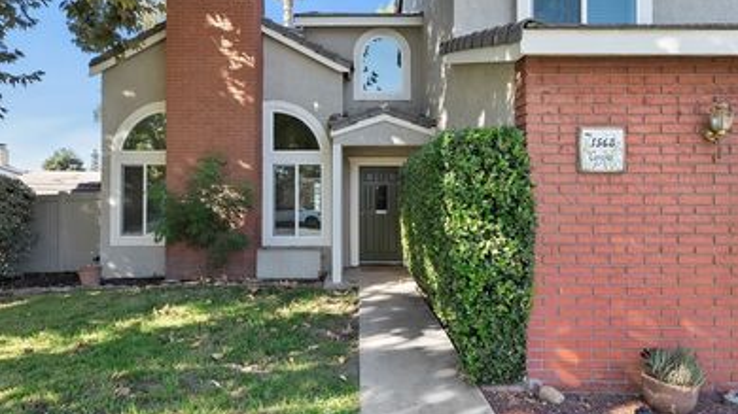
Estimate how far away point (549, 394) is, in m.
5.031
